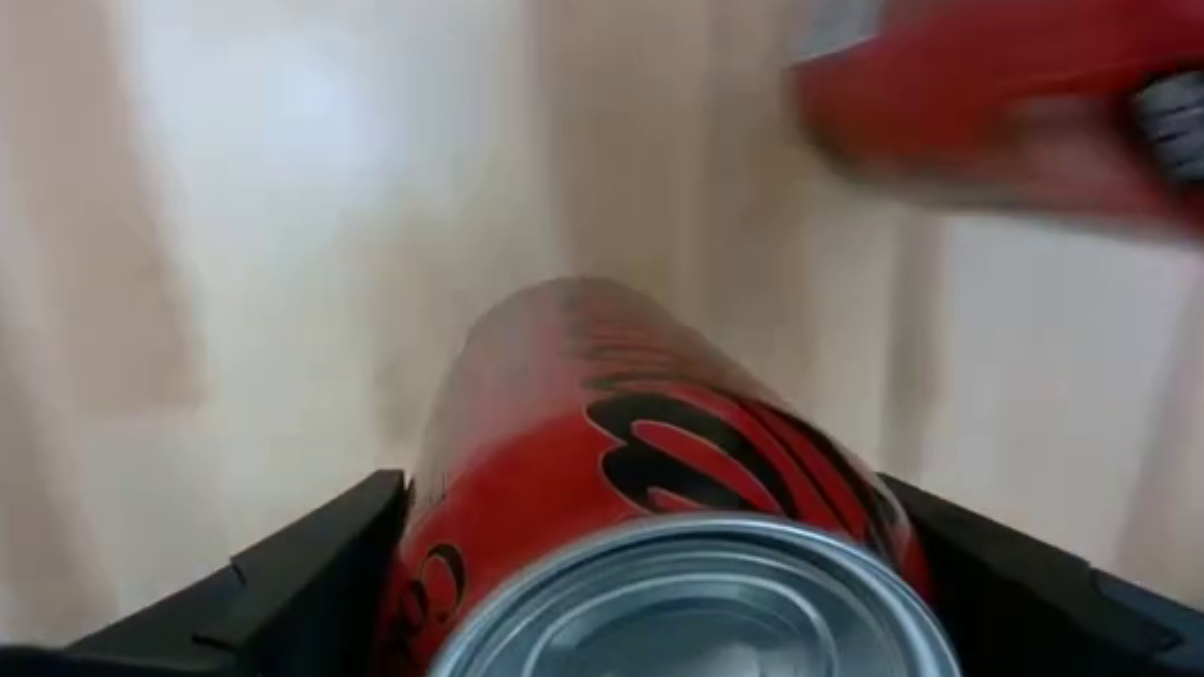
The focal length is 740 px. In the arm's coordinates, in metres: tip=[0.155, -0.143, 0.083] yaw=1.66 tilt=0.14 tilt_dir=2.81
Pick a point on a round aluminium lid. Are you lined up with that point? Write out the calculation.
Round aluminium lid: at (710, 648)
Where the gripper would land: (631, 509)
Offset right in the picture ≈ 0.004 m
Offset up in the picture ≈ -0.002 m
Picture right, in the arm's axes = (cos(yaw), sin(yaw)) = (cos(1.66), sin(1.66)) = (-0.089, 0.996)
Picture up, in the arm's axes = (-sin(yaw), cos(yaw)) = (-0.996, -0.089)
Move = offset right · picture right + offset up · picture up = 0.004 · (-0.089, 0.996) + (-0.002) · (-0.996, -0.089) = (0.002, 0.004) m
New position = tip + move = (0.155, -0.143) + (0.002, 0.004) = (0.157, -0.139) m
Length of the move = √(0.002² + 0.004²) = 0.004 m
Lined up (within 0.02 m)? 0.004 < 0.02, so yes
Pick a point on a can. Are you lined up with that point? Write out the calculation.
Can: at (655, 618)
Where the gripper would land: (631, 509)
Offset right in the picture ≈ -0.002 m
Offset up in the picture ≈ 0.001 m
Picture right, in the arm's axes = (cos(yaw), sin(yaw)) = (cos(1.66), sin(1.66)) = (-0.089, 0.996)
Picture up, in the arm's axes = (-sin(yaw), cos(yaw)) = (-0.996, -0.089)
Move = offset right · picture right + offset up · picture up = -0.002 · (-0.089, 0.996) + 0.001 · (-0.996, -0.089) = (-0.001, -0.002) m
New position = tip + move = (0.155, -0.143) + (-0.001, -0.002) = (0.154, -0.145) m
Length of the move = √((-0.001)² + (-0.002)²) = 0.002 m
Lined up (within 0.02 m)? 0.002 < 0.02, so yes
